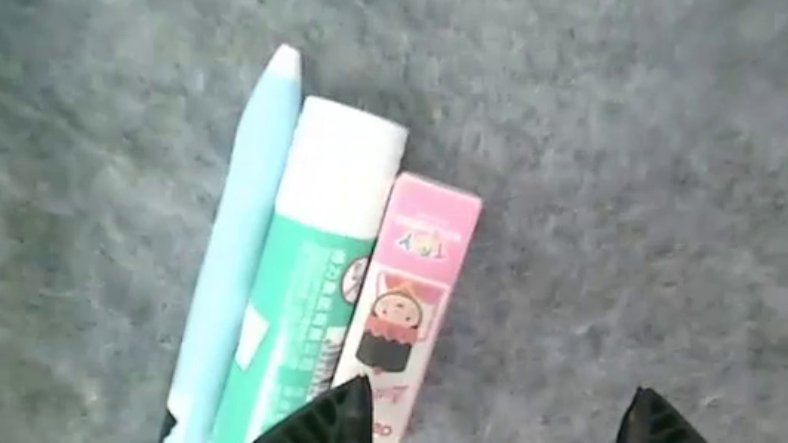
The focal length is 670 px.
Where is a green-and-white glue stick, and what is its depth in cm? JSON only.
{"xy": [308, 295], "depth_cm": 12.9}
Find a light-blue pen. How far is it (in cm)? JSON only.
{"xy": [227, 279], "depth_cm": 13.7}
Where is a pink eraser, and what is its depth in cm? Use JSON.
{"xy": [412, 304], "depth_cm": 13.2}
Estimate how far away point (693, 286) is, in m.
0.15
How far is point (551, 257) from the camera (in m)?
0.14
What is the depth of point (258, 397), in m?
0.13
